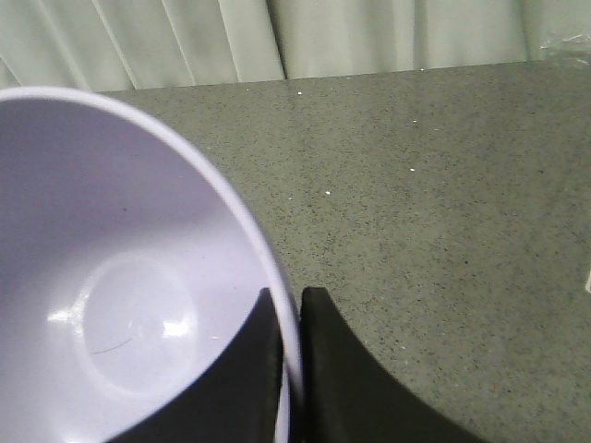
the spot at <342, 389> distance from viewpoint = 7cm.
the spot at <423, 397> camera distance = 40cm.
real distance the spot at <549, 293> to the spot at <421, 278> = 12cm.
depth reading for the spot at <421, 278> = 49cm.
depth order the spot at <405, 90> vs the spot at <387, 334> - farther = The spot at <405, 90>.
